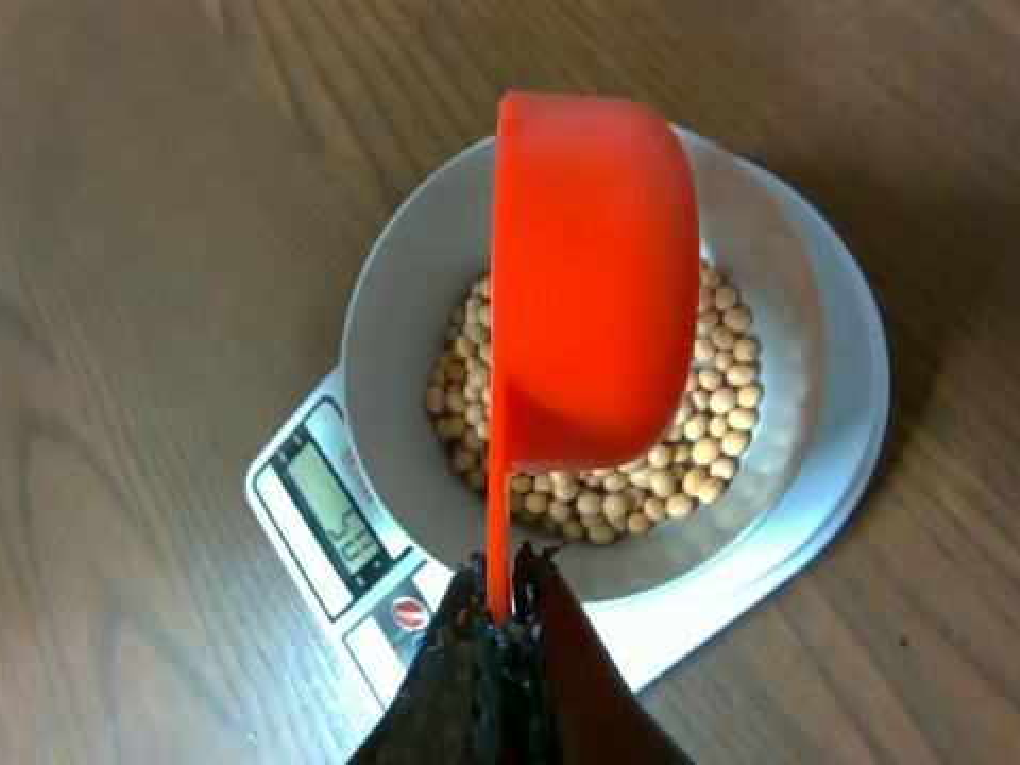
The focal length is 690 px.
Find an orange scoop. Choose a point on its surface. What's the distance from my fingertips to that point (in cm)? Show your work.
Where the fingertips would meet: at (487, 632), depth ≈ 9.5 cm
Orange scoop: at (596, 205), depth ≈ 10.1 cm
Ahead = object depth − fingertip depth = 10.1 − 9.5 = 0.6 cm
Right of the fingertips ≈ 1.6 cm
Down from the fingertips ≈ -6.0 cm
Total distance = √(ahead² + right² + down²) = √(0.6² + 1.6² + (-6.0)²) = 6.2 cm
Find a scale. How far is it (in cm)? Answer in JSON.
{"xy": [370, 581], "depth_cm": 24.9}
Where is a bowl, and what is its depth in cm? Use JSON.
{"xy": [426, 264], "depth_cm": 19.1}
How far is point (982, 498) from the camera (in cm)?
19.5
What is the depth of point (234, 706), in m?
0.29
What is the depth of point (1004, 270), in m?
0.20
